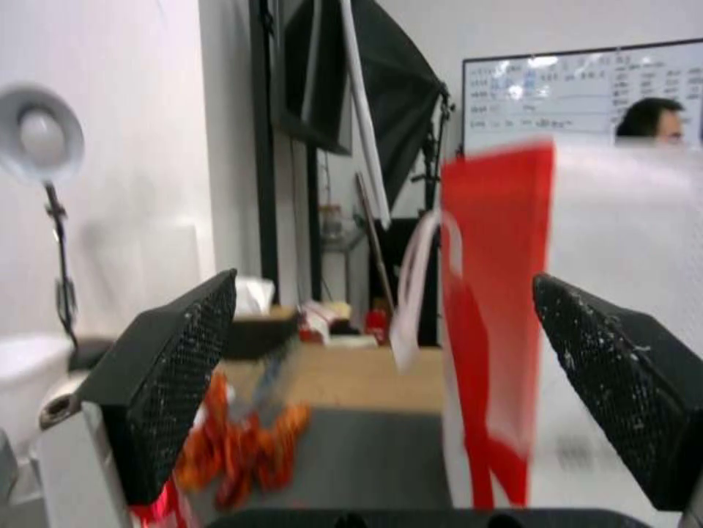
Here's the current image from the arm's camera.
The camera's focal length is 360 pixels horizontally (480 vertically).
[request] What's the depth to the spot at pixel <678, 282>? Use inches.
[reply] About 7.5 in.
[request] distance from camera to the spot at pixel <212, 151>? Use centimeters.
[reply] Close to 88.8 cm.
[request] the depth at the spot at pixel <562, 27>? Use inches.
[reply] The depth is 93.6 in.
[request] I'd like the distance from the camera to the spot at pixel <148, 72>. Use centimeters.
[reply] Estimated at 86.7 cm.
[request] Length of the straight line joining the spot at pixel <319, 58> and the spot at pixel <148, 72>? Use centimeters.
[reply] Somewhere around 48.4 cm.
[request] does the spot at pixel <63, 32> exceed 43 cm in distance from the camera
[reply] yep
